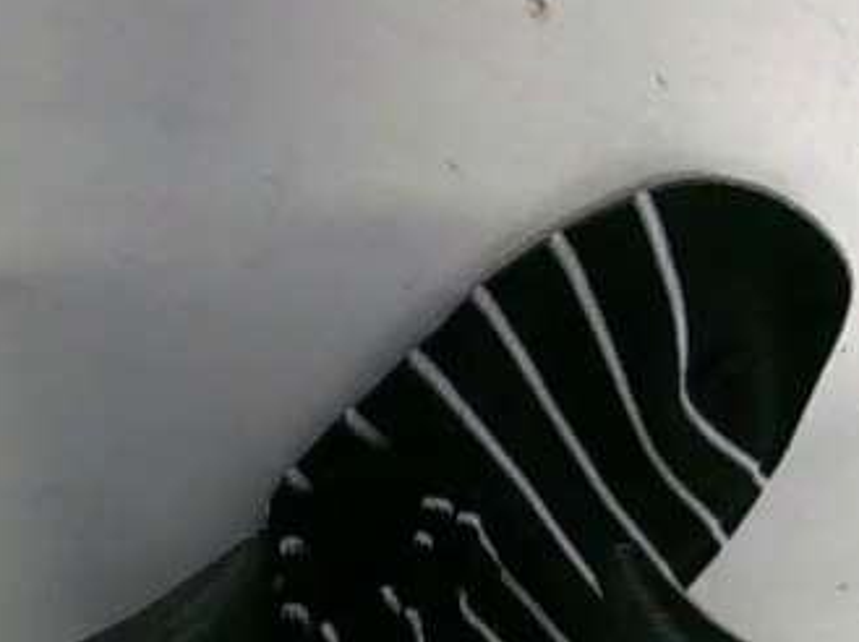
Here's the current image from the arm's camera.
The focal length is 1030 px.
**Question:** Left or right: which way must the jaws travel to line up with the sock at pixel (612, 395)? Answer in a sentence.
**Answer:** For the sock at pixel (612, 395), it's right.

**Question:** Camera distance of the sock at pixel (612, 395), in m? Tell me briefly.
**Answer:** Close to 0.162 metres.

